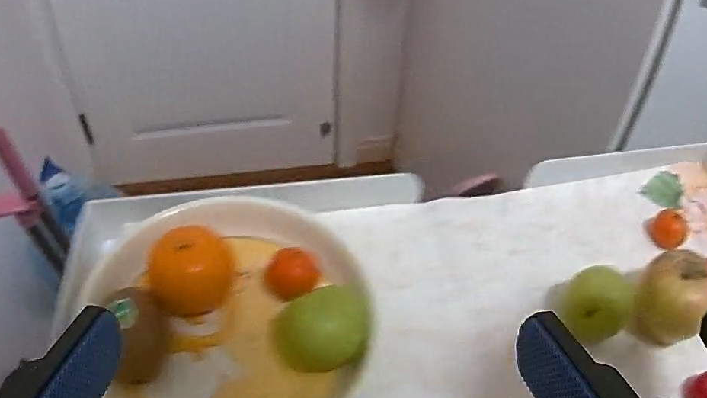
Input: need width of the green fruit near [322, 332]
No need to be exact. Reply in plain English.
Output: The green fruit near [322, 332] has a width of 6 cm.
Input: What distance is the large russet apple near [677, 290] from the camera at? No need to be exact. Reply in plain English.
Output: The estimated depth of the large russet apple near [677, 290] from the camera is 25 cm.
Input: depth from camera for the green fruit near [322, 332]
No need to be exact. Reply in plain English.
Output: The range from the camera to the green fruit near [322, 332] is 25 cm.
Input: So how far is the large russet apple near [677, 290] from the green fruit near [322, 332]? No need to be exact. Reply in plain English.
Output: The green fruit near [322, 332] lies at a distance from the large russet apple near [677, 290] of about 25 cm.
